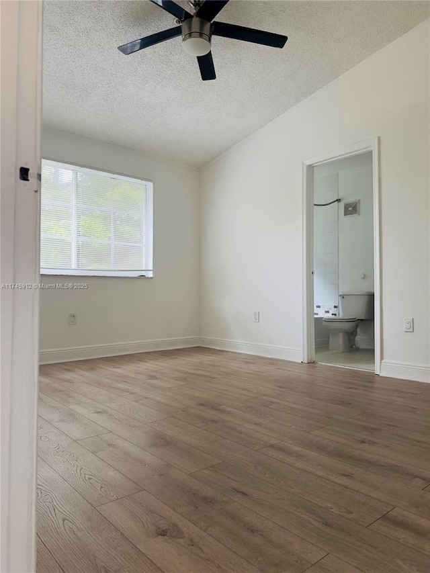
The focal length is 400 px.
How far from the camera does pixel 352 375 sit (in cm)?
329

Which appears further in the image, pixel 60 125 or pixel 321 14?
pixel 60 125

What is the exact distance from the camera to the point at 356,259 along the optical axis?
5227 mm

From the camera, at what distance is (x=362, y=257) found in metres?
5.16

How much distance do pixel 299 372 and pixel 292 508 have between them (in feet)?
7.38

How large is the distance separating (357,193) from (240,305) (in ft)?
7.24

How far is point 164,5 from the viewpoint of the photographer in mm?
2320

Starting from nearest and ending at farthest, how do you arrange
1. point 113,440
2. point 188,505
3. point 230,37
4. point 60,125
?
point 188,505 < point 113,440 < point 230,37 < point 60,125

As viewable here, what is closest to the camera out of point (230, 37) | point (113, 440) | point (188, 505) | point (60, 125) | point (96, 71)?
point (188, 505)

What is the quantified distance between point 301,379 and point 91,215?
8.80ft

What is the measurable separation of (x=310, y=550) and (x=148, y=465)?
0.71 metres

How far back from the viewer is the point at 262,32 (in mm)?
2500

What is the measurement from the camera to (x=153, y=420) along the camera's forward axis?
2.08m

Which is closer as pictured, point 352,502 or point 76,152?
point 352,502

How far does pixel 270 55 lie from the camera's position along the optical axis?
3195 mm

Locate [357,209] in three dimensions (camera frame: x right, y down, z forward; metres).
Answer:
(1.86, -1.01, 5.22)

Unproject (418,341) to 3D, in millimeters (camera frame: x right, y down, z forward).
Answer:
(1546, 419, 3049)

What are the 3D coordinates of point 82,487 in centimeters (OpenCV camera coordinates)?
(-44, 67, 134)

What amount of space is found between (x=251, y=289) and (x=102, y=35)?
2.72 meters

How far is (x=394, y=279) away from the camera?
3.20 meters

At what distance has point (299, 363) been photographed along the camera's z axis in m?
3.86

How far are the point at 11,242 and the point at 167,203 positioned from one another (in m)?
4.34

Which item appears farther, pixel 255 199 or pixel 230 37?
pixel 255 199
